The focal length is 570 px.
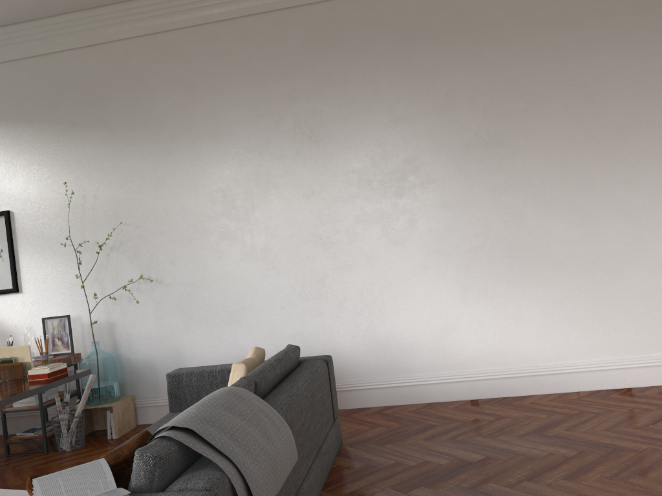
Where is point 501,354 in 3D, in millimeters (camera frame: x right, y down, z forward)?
(1474, 814, 4940)

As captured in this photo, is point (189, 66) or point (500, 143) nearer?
point (500, 143)

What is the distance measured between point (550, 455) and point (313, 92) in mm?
3517

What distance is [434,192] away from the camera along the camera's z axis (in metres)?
5.01

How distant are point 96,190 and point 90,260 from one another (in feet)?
2.23

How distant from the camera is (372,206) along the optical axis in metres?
5.10

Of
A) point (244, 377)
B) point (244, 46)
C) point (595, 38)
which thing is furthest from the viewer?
point (244, 46)

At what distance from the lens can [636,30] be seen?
15.5ft

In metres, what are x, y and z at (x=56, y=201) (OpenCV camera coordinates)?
(-2.67, -0.58, 5.58)

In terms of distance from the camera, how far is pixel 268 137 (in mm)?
5234

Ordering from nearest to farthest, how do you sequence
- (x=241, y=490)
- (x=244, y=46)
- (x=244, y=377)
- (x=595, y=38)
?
(x=241, y=490) < (x=244, y=377) < (x=595, y=38) < (x=244, y=46)

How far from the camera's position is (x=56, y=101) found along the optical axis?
5561 mm

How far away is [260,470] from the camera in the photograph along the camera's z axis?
2.21m

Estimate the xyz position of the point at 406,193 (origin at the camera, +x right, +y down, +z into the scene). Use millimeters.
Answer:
(663, -591, 5047)

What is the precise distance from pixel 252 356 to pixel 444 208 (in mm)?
2282

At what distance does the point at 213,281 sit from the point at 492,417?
8.89 ft

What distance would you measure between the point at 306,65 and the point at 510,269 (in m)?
2.56

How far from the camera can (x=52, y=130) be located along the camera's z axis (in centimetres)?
557

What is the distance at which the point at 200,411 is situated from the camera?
229cm

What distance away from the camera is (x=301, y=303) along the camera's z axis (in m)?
5.21

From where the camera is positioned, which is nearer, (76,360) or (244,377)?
(244,377)

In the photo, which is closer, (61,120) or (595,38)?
(595,38)

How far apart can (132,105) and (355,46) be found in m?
2.17
